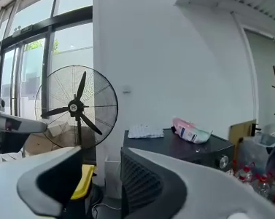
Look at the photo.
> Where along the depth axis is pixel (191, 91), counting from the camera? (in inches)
Roughly 48 inches from the viewpoint.
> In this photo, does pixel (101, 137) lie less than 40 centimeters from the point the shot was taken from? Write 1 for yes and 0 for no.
0
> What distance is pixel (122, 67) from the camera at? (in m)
Roughly 1.14 meters from the viewpoint.
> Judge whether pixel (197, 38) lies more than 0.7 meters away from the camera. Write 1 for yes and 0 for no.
1
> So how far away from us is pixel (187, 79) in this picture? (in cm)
121 centimeters or so.
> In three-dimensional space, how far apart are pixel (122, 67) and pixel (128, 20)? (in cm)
roughly 62 centimeters
